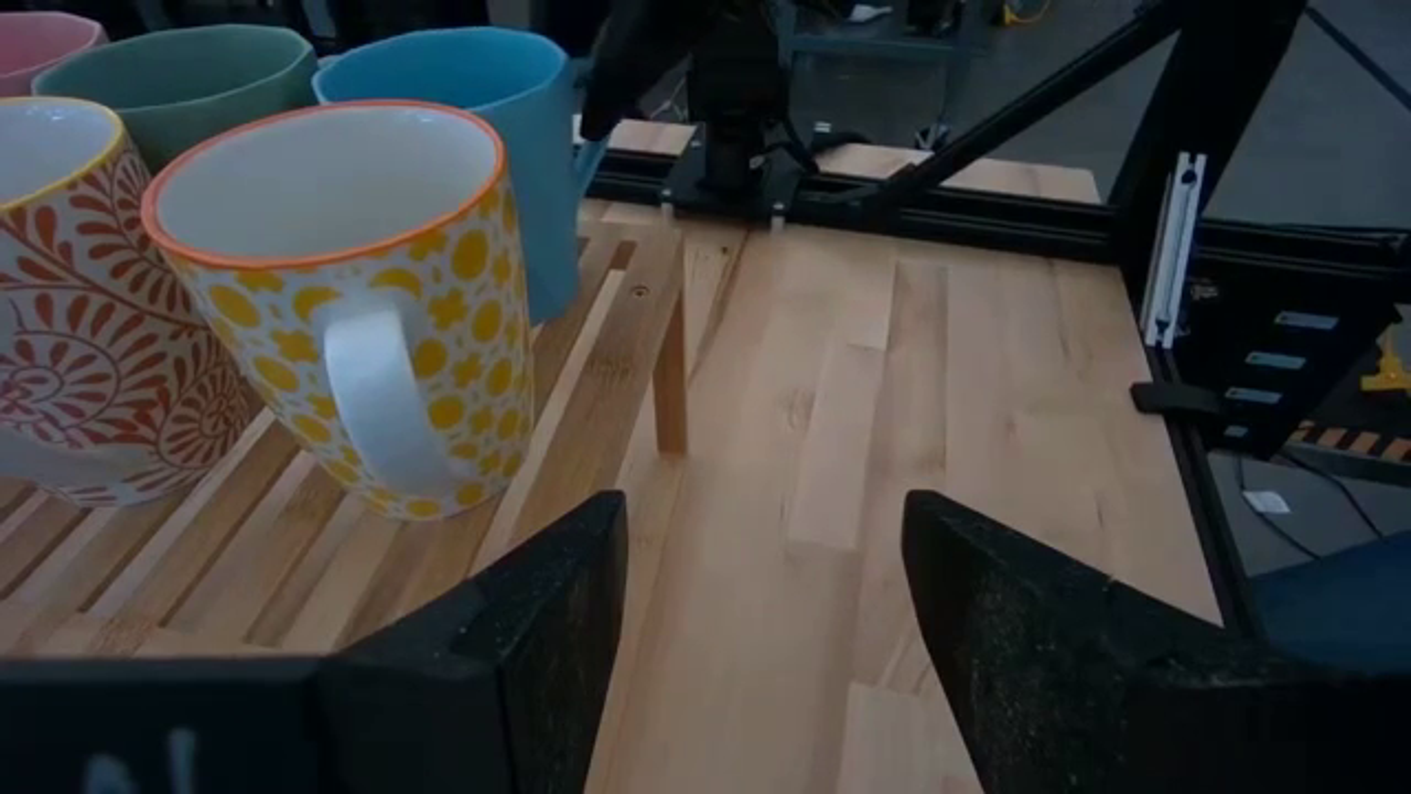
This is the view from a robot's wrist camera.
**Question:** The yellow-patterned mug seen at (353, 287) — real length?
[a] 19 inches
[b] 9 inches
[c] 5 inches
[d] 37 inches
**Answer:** [c]

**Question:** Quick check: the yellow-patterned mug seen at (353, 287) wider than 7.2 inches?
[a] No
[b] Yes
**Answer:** [a]

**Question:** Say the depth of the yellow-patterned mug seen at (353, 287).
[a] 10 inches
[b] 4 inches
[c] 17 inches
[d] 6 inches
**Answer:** [d]

